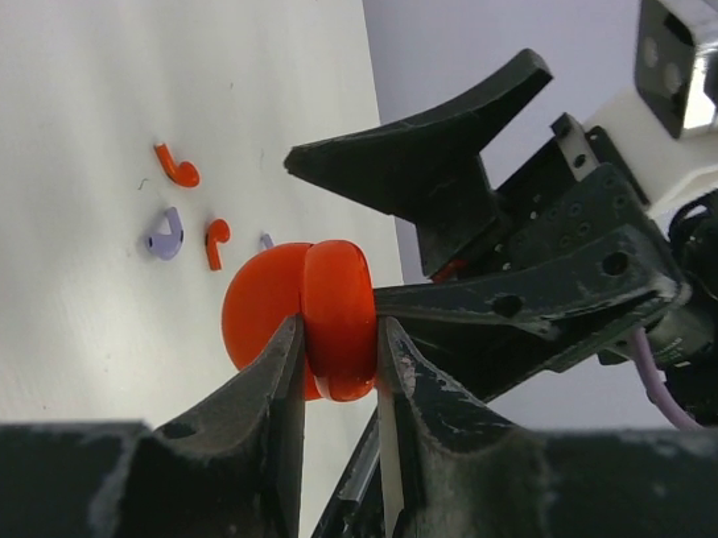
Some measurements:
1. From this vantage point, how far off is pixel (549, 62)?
It's roughly 69.4 cm from the lens.
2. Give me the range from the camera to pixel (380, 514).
Somewhere near 55.2 cm.
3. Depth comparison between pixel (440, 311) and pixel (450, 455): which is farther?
Pixel (440, 311) sits farther back.
